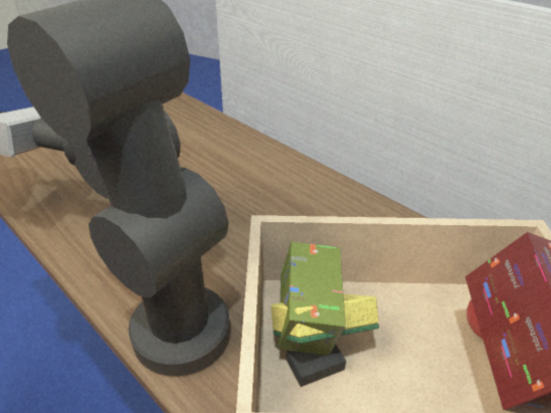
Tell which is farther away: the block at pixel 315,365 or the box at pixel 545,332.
the block
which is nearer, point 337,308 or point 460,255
point 337,308
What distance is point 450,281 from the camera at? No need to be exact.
roughly 686 mm
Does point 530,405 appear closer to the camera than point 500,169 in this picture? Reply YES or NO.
YES
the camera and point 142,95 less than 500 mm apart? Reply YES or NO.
YES
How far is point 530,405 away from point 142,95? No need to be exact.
roughly 469 mm
